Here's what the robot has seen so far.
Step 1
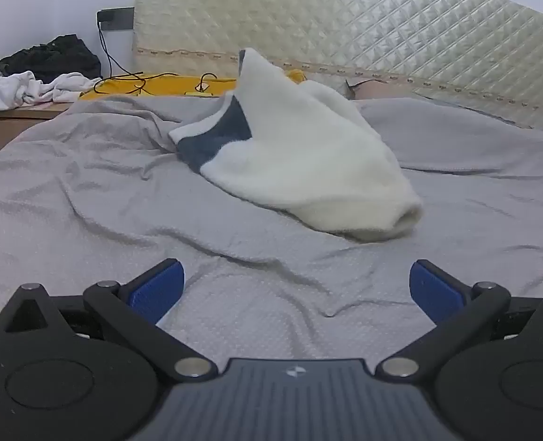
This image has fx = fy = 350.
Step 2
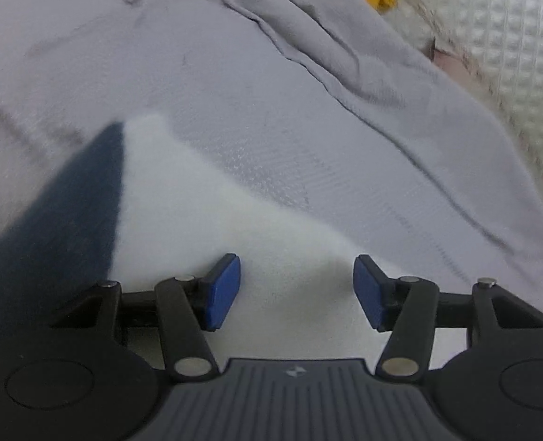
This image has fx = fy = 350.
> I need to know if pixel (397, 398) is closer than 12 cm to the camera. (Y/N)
Y
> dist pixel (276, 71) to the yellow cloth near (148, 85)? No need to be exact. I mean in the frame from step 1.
~53 cm
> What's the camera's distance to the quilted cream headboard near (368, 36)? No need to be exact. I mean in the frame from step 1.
~107 cm
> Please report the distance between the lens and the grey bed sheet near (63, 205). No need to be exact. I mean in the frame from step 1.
~55 cm
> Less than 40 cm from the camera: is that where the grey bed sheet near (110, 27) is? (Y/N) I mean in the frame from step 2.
Y
